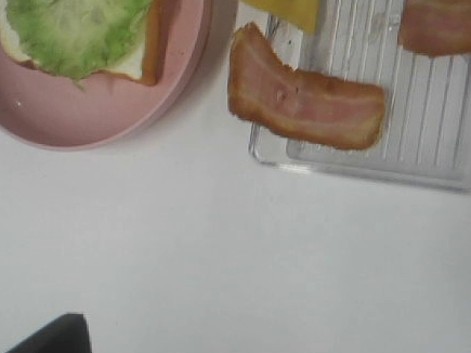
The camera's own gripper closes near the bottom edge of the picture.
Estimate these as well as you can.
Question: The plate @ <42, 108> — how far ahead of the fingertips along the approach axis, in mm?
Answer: Around 308 millimetres.

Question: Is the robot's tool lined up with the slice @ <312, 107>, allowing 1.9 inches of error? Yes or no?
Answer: Yes.

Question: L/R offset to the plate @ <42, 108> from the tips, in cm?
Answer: Left 17.8 centimetres.

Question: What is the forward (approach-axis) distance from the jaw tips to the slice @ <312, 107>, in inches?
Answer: Around 9.3 inches.

